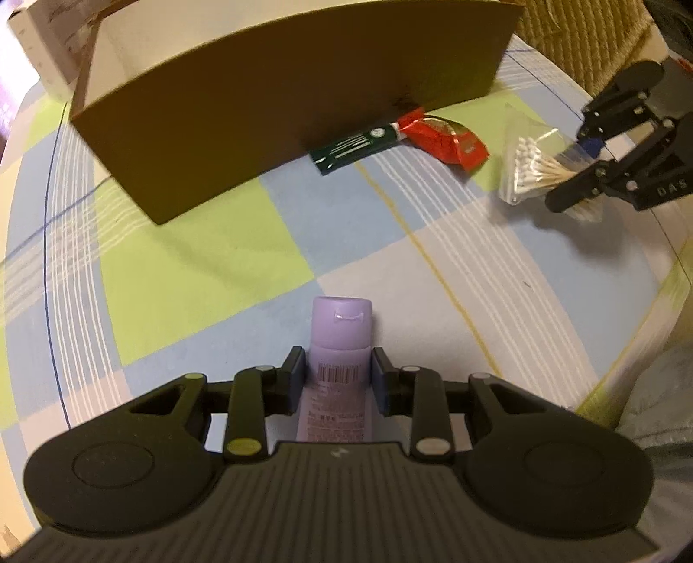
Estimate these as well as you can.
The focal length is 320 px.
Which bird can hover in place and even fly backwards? The hummingbird can hover and fly backwards.
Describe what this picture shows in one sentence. Two black grippers work over a table with a checked cloth, one holding a lilac container and the other a clear bag, near an open brown box.
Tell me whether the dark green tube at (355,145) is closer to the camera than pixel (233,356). no
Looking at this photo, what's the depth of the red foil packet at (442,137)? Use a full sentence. In this image, the depth of the red foil packet at (442,137) is roughly 0.219 m.
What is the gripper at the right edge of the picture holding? It is holding a clear plastic bag of cotton swabs.
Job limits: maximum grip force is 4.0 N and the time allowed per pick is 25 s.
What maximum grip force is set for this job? 4.0 N
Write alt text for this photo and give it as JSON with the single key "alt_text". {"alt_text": "A black gripper holds a lilac container upright over a checked tablecloth, with a brown box and a second gripper beyond."}
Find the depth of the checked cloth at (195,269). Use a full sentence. The checked cloth at (195,269) sits 0.201 m from the camera.
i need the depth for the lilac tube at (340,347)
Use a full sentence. Relative to the camera, the lilac tube at (340,347) sits at a depth of 0.140 m.
